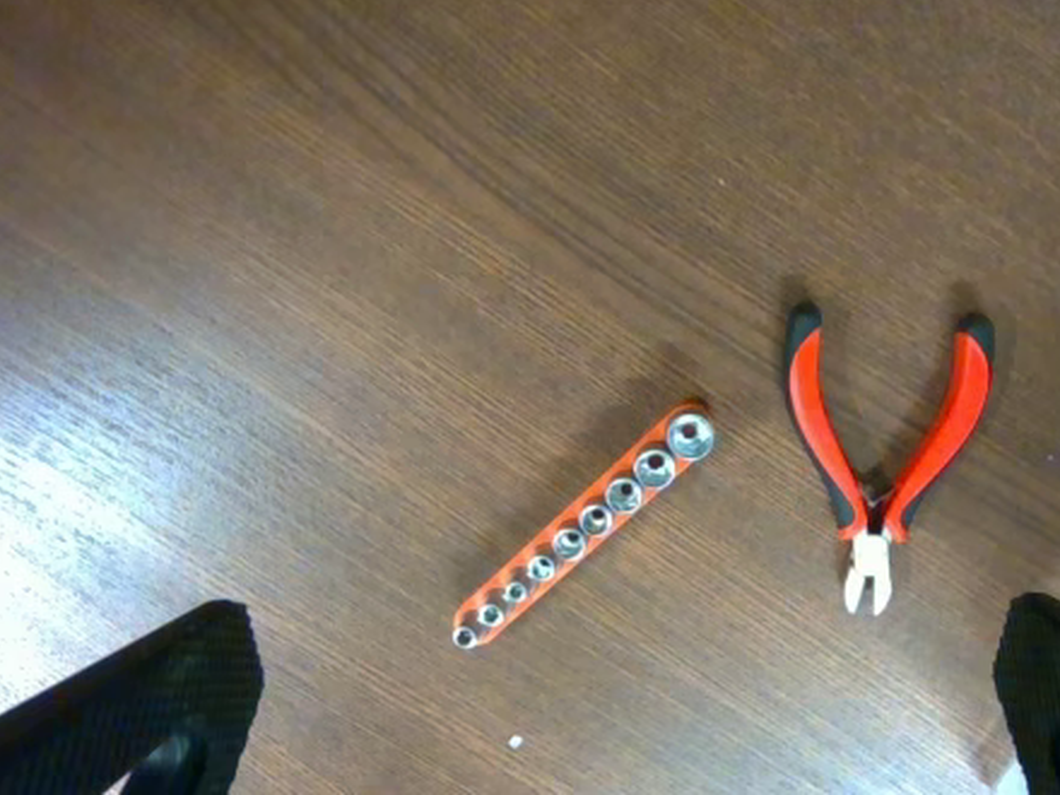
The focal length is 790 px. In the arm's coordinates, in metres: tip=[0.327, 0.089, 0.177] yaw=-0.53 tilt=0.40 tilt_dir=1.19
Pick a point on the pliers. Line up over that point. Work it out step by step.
Pliers: pixel (875, 519)
Going straight down, the gripper lands at: (662, 428)
Gap right in the image ≈ 0.074 m
Gap up in the image ≈ -0.032 m
Image right, in the arm's axes = (cos(yaw), sin(yaw)) = (cos(-0.53), sin(-0.53)) = (0.863, -0.506)
Image up, in the arm's axes = (-sin(yaw), cos(yaw)) = (0.506, 0.863)
Move = gap right · image right + gap up · image up = 0.074 · (0.863, -0.506) + (-0.032) · (0.506, 0.863) = (0.048, -0.065) m
Goal = tip + move = (0.327, 0.089) + (0.048, -0.065) = (0.375, 0.024) m
Length of the move = √(0.048² + (-0.065)²) = 0.081 m
Already lined up (within 0.02 m)? 0.081 ≥ 0.02, so no
